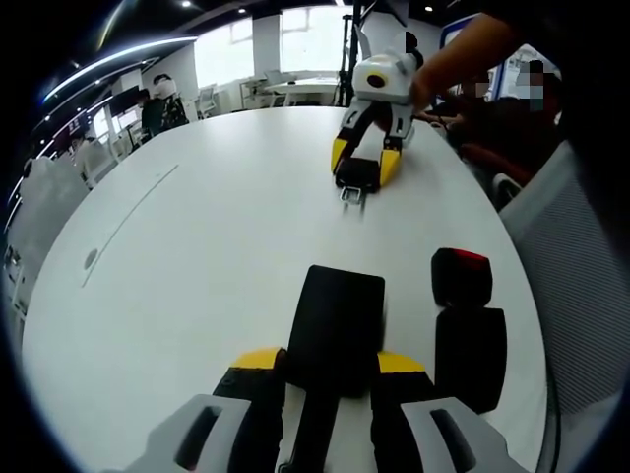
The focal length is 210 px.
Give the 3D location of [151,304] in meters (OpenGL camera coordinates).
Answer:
(-0.155, -0.050, -0.137)

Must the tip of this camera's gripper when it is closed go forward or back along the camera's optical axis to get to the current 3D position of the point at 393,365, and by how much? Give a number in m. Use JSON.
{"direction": "back", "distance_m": 0.034}

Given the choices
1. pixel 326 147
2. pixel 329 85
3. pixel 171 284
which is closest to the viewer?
pixel 171 284

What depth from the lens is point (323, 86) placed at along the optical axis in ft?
4.436

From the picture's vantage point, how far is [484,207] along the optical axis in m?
0.234

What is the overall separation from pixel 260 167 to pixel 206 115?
13.752ft

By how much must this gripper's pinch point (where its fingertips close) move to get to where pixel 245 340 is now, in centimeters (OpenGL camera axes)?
(-5.7, -0.5, -1.2)

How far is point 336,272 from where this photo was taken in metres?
0.127

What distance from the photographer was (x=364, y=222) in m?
0.202

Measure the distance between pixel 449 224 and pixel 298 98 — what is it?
2.257m

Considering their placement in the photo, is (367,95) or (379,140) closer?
(367,95)

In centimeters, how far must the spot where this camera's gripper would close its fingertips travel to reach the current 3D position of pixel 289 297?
5.0

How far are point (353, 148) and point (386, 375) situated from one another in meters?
0.276

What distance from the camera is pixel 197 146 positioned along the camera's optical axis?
1.210 ft

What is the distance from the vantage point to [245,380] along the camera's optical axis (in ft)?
0.226

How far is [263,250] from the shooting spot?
0.582 feet

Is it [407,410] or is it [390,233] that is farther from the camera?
[390,233]

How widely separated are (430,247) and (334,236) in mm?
95

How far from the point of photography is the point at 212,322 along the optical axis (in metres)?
0.134

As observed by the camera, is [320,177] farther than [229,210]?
Yes

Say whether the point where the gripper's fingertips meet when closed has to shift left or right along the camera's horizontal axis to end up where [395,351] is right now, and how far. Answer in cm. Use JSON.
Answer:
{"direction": "right", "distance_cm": 4.6}

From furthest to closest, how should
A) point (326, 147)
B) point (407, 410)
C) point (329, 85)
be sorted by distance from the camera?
point (329, 85) → point (326, 147) → point (407, 410)

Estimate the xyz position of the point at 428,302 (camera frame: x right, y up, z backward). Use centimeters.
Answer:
(8.5, -4.2, -14.8)

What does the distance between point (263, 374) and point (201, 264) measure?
0.130m

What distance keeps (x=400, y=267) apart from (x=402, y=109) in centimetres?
22.2

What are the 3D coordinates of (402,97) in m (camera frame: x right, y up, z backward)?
(0.105, 0.200, -0.207)

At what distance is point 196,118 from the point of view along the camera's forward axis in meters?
2.638
